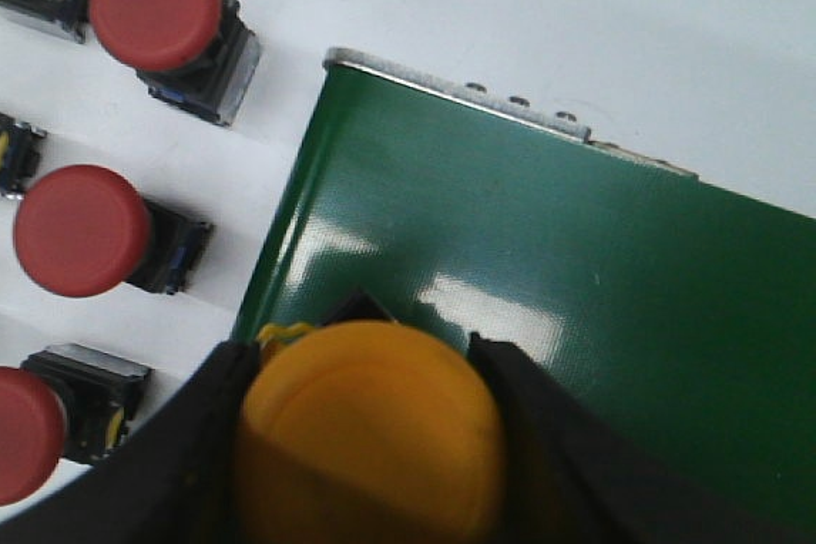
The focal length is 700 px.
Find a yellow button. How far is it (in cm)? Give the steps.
Position in the image: (370, 459)
Edges: (235, 461), (504, 461)
Apparent span = 504 - 235 = 269 px
Real span: about 3.9 cm
Depth = focal length * real span / apparent span = 700 * 3.9 / 269 = 10.1 cm
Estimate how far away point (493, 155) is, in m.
0.20
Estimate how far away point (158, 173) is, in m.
0.28
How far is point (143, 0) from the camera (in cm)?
20.4
